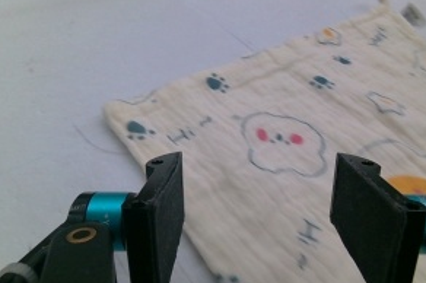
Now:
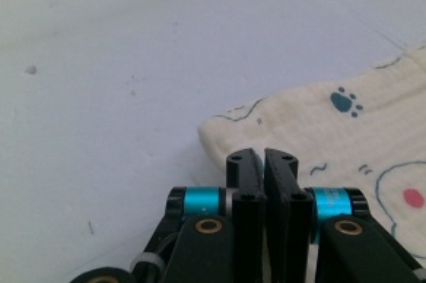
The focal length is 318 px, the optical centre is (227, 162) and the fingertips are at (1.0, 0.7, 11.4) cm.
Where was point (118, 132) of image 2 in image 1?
[17, 96]
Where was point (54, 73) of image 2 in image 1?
out of view
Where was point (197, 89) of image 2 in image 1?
[89, 70]
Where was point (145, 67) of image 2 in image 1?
[43, 52]
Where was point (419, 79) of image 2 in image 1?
[269, 66]
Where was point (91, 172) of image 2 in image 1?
out of view
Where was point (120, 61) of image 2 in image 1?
[21, 47]
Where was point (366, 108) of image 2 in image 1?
[231, 86]
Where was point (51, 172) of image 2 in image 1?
out of view
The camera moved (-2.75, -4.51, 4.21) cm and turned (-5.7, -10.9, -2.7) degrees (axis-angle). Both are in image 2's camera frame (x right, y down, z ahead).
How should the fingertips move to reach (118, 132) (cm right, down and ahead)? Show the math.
Match in image 1: (17, 96)
Lens distortion: small
With the camera's turn undone = (17, 96) rotated by (5.7, 10.9, 2.7) degrees = (95, 62)
Shift in y = 62 - 132 = -70 px
Pixels from centre = 62 - 162 = -100 px
Depth = (focal length * move down - pixels from centre * move ahead) / shift = (318 * (-4.51) - (-100) * 4.21) / (-70) = (-1434.18 - (-421)) / (-70) = -1013.18 / (-70) = 14.5 cm
Right of the camera = (x - centre x) * depth / focal length = (118 - 227) * 14.5 / 318 = -5.0 cm
Down from the camera = (y - centre y) * depth / focal length = (132 - 162) * 14.5 / 318 = -1.4 cm
Offset = (right, down, depth) - fingertips = (-5.0, -1.4, 14.5) - (1.0, 0.7, 11.4) = (-6.0, -2.1, 3.1) cm
Between the fingers? no
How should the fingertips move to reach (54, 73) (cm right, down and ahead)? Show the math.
Match in image 1: out of view, so can't triangulate
Depth by eye ~ 16.7 cm
Right of the camera = (x - centre x) * depth / focal length = (54 - 227) * 16.7 / 318 = -9.1 cm
Down from the camera = (y - centre y) * depth / focal length = (73 - 162) * 16.7 / 318 = -4.7 cm
Offset = (right, down, depth) - fingertips = (-9.1, -4.7, 16.7) - (1.0, 0.7, 11.4) = (-10.1, -5.4, 5.3) cm
Between the fingers? no
